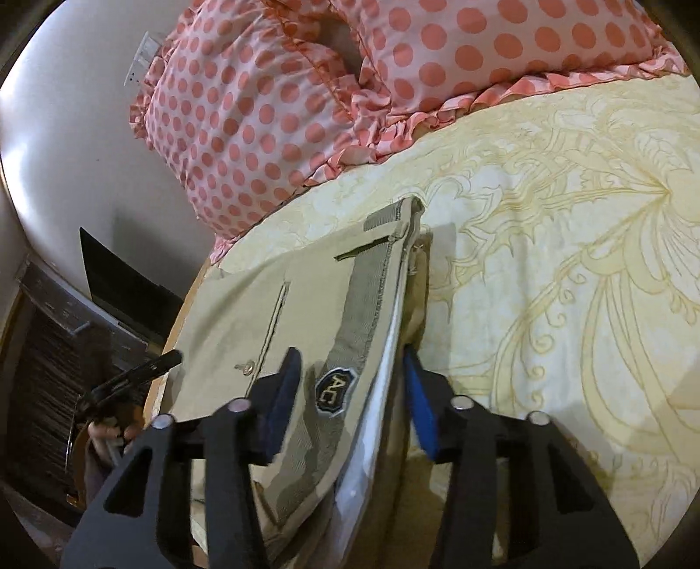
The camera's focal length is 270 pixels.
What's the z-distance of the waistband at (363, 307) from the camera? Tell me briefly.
114 millimeters from the camera.
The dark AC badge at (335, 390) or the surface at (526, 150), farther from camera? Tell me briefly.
The farther one is the surface at (526, 150).
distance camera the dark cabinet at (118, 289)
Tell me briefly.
I'd estimate 813 millimeters.
